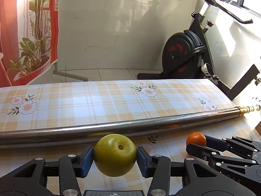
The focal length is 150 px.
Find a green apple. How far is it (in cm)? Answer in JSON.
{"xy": [115, 154], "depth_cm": 12.9}
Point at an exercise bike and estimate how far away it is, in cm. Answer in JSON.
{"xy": [187, 56], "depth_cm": 96.6}
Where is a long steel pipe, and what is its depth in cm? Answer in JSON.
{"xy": [97, 130], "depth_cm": 20.6}
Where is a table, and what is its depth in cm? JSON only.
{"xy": [77, 102], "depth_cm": 28.3}
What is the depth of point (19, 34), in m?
0.558
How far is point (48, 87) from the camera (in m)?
0.307
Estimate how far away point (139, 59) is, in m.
1.402
